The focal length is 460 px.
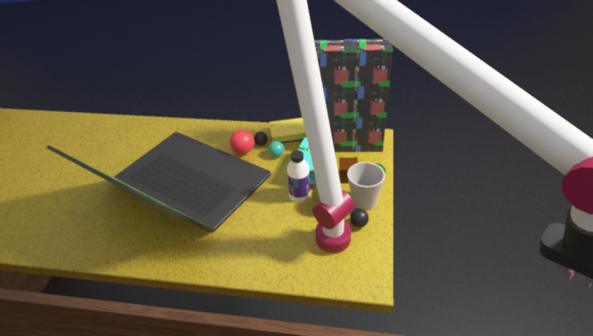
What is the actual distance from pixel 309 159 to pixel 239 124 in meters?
0.321

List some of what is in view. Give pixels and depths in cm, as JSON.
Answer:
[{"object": "cup", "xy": [365, 178], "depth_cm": 110.4}, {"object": "sponge", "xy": [287, 131], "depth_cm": 129.0}, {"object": "laptop", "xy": [187, 180], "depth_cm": 117.9}, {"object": "ball", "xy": [276, 149], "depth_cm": 122.0}]

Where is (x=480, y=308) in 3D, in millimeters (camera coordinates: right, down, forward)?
(647, 494, 1636)

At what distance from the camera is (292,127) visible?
130.4 cm

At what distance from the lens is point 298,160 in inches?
41.24

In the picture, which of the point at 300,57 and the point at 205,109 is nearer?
the point at 300,57

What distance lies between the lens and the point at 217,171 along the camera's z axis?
1201mm

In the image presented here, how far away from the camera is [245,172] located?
119.2 cm

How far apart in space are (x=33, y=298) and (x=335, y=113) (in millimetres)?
758

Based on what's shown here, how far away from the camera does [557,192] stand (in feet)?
6.688

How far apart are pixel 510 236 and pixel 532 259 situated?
0.124 meters

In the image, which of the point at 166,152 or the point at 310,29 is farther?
the point at 166,152

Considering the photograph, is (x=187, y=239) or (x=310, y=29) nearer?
(x=310, y=29)

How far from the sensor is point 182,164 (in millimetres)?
1225

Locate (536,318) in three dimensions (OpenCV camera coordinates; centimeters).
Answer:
(82.6, 51.8, 159.6)

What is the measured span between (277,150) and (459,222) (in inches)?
41.63

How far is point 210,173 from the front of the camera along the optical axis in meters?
1.196

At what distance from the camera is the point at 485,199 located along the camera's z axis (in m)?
2.030
